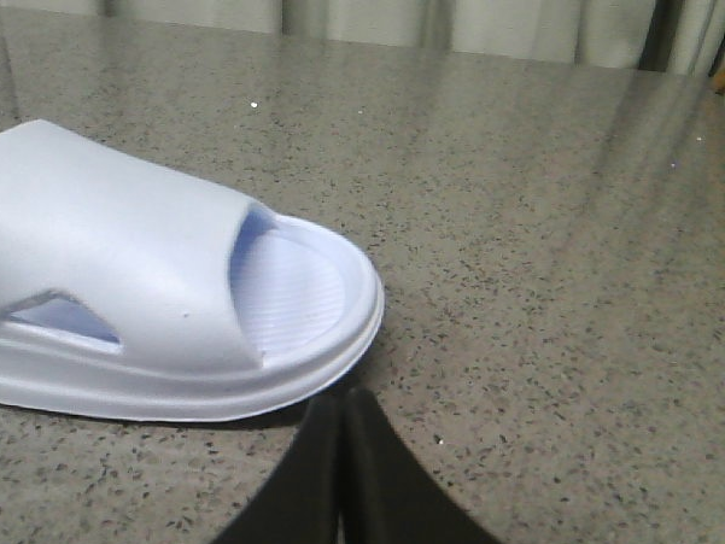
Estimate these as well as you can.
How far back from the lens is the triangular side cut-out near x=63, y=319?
around 17.0 centimetres
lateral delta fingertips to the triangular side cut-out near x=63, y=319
left: 8.0 centimetres
